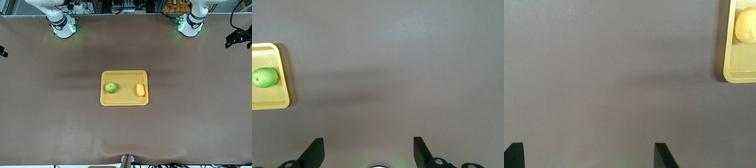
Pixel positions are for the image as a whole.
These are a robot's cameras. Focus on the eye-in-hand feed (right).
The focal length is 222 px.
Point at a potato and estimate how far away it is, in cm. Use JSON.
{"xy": [748, 26], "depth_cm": 54.5}
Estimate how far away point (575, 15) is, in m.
0.58
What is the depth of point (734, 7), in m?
0.56
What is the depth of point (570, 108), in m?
0.65
